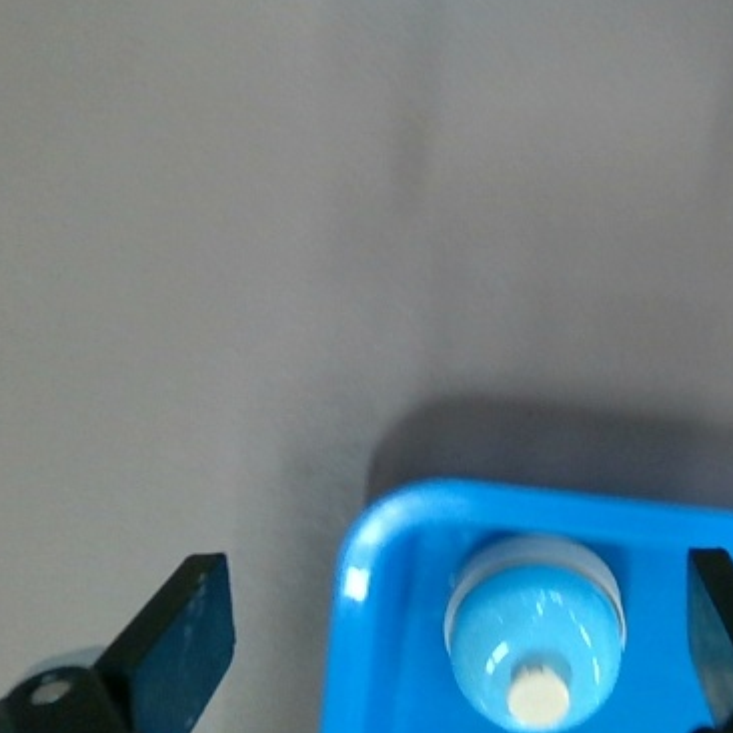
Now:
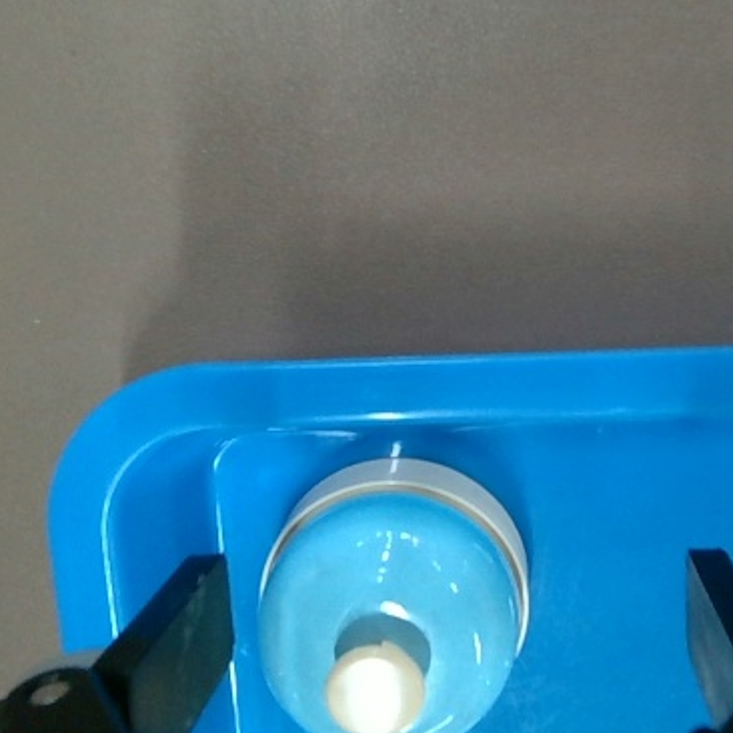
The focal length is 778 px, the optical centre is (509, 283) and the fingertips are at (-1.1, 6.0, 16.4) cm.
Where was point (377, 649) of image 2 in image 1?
[540, 672]
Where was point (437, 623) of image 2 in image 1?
[577, 658]
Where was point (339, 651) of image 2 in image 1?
[515, 670]
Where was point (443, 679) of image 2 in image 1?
[577, 691]
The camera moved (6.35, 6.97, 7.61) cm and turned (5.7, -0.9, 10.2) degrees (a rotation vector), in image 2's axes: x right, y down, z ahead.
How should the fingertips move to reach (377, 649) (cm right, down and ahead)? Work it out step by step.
In image 1: (540, 672)
Lens distortion: small
Without the rotation = (540, 672) rotated by (-5.7, 0.9, -10.2) degrees = (634, 761)
Disparity in x = 634 - 377 = 257 px
Pixels from centre = 634 - 509 = 125 px
Depth = (focal length · move right - pixels from centre · move ahead) / disparity = (778 · 6.35 - 125 · 7.61) / 257 = (4940.3 - 951.25) / 257 = 3989.05 / 257 = 15.5 cm
Right of the camera = (x - centre x) · depth / focal length = (377 - 509) · 15.5 / 778 = -2.6 cm
Down from the camera = (y - centre y) · depth / focal length = (649 - 283) · 15.5 / 778 = 7.3 cm
Offset = (right, down, depth) - fingertips = (-2.6, 7.3, 15.5) - (-1.1, 6.0, 16.4) = (-1.5, 1.3, -0.9) cm
If I closed now, would that point be between the fingertips? maybe
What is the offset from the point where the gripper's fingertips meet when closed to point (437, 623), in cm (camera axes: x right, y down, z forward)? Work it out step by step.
In image 1: (577, 658)
Lens distortion: small
Without the rotation = (577, 658) rotated by (-5.7, 0.9, -10.2) degrees = (670, 738)
Disparity in x = 670 - 437 = 233 px
Pixels from centre = 670 - 509 = 161 px
Depth = (focal length · move right - pixels from centre · move ahead) / disparity = (778 · 6.35 - 161 · 7.61) / 233 = (4940.3 - 1225.21) / 233 = 3715.09 / 233 = 15.9 cm
Right of the camera = (x - centre x) · depth / focal length = (437 - 509) · 15.9 / 778 = -1.5 cm
Down from the camera = (y - centre y) · depth / focal length = (623 - 283) · 15.9 / 778 = 6.9 cm
Offset = (right, down, depth) - fingertips = (-1.5, 6.9, 15.9) - (-1.1, 6.0, 16.4) = (-0.4, 0.9, -0.5) cm
If I closed now, would that point be between the fingertips? yes
